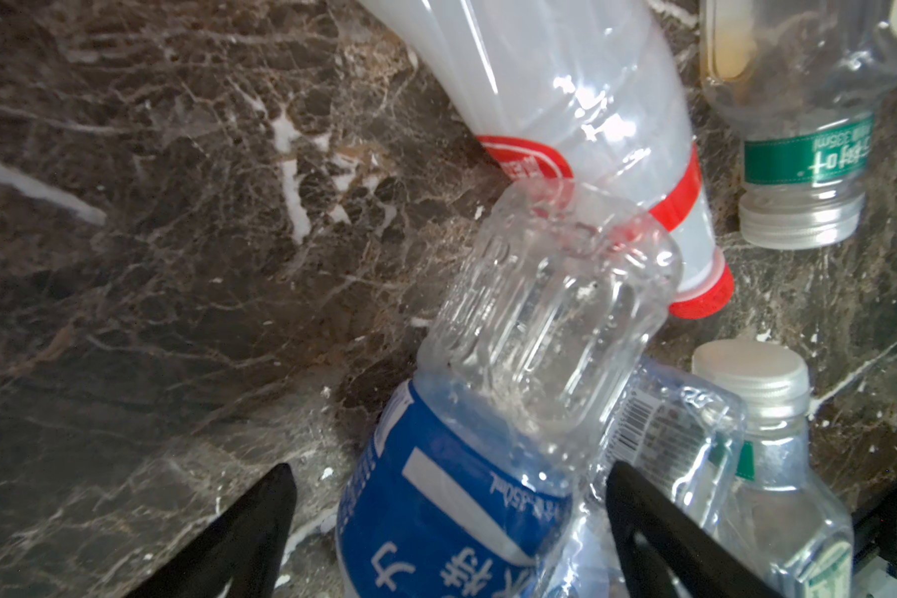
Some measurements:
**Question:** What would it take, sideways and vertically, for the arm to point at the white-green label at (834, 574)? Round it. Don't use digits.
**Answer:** Right sixteen centimetres, down eight centimetres

